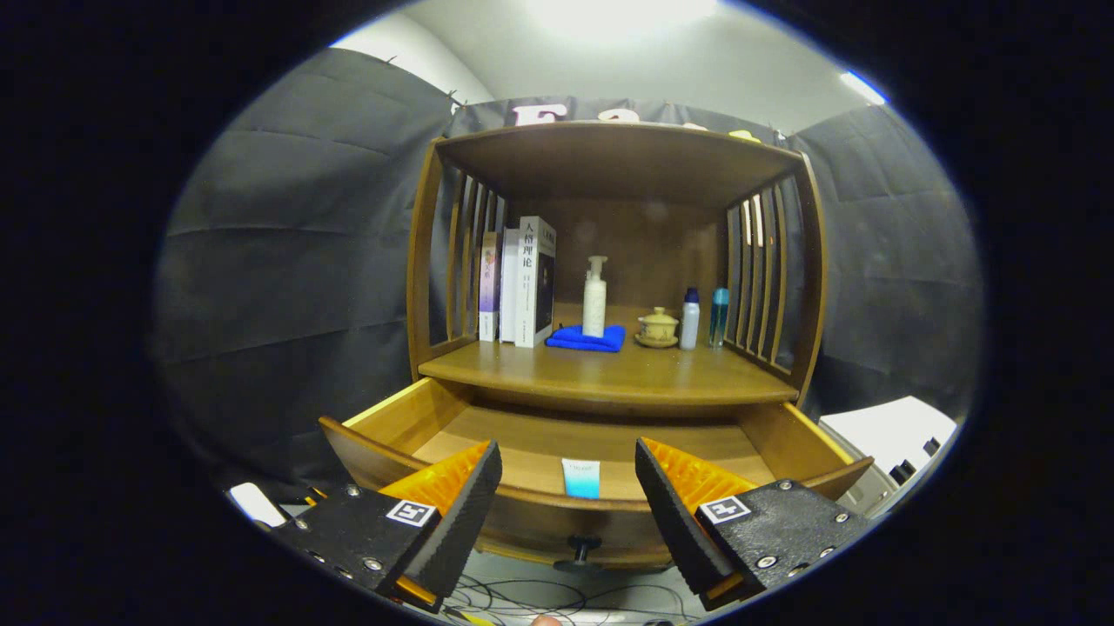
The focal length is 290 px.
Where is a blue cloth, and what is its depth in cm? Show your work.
Pixel: (570, 340)
Opposite edges: (548, 338), (624, 338)
Span in pixels = 624 - 548 = 76 px
Physical span ~ 14.8 cm
Depth = focal length * physical span / span in pixels = 290 * 14.8 / 76 = 56.5 cm
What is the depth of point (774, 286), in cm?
39.0
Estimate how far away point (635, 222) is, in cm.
62.6
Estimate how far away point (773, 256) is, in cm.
39.6
